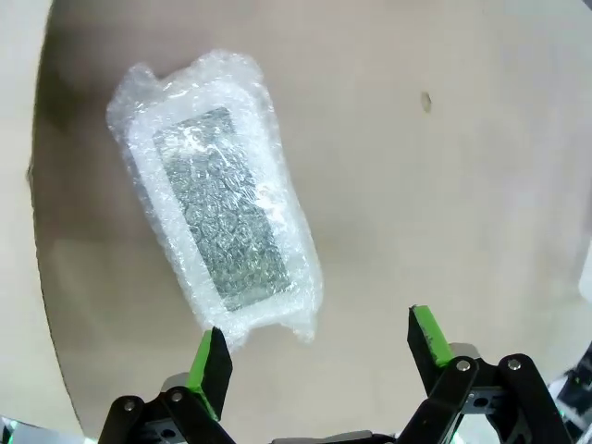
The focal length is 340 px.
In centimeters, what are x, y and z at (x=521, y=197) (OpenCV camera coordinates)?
(31.3, -4.3, 37.5)

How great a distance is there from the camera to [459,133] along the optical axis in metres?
0.31

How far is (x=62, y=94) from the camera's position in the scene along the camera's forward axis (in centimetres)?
18.5

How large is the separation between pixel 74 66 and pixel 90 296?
17.5 cm

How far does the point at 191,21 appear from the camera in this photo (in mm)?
202

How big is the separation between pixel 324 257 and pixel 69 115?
0.23 meters

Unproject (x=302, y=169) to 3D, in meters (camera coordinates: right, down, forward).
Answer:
(0.011, -0.047, 0.262)

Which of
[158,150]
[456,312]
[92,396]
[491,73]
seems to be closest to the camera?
[158,150]

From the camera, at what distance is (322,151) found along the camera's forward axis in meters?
0.26

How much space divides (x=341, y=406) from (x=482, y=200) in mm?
293

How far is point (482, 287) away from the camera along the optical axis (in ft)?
1.28

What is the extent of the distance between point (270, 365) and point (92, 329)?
0.17 metres

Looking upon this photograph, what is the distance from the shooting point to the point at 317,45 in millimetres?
237

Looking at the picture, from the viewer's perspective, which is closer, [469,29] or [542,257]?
[469,29]

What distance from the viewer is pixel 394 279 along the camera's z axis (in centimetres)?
32.7

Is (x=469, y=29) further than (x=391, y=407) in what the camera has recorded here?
No

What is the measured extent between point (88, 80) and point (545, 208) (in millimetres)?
581

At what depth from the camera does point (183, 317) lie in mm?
261

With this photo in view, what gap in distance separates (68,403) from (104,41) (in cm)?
30.9

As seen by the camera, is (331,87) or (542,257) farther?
(542,257)

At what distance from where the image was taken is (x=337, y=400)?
0.35 m

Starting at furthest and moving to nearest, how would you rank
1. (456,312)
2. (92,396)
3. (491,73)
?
(456,312), (491,73), (92,396)

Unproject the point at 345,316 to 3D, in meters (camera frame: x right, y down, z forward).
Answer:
(0.055, 0.086, 0.317)
